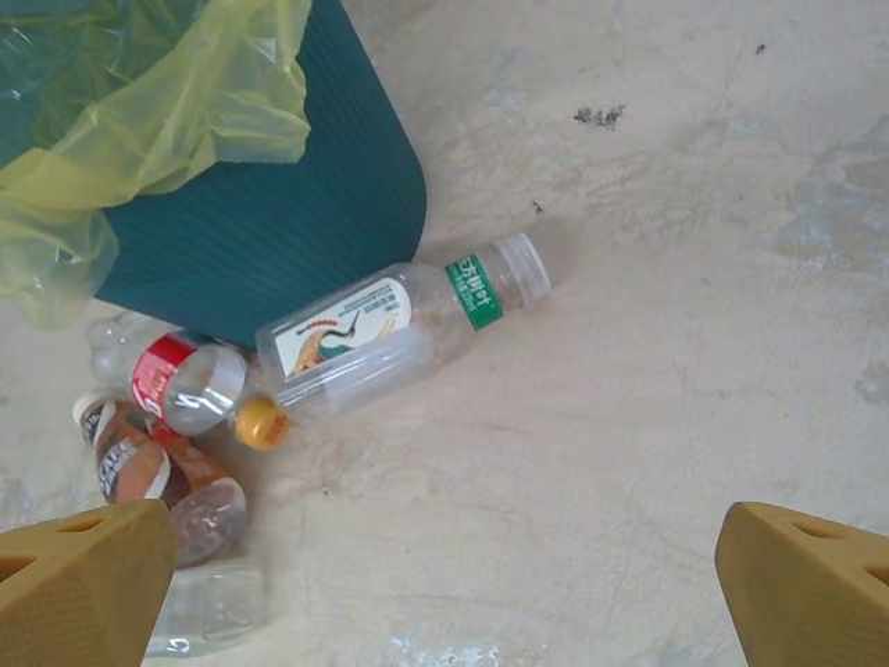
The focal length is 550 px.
Prompt: In the camera image, does the white cap at <93, 396> fail to be on the gripper's left?
Response: No.

Prompt: A person stands in front of the camera, facing it. Which of their hands, left or right, is nearer to the white cap at <93, 396>?
Response: Right.

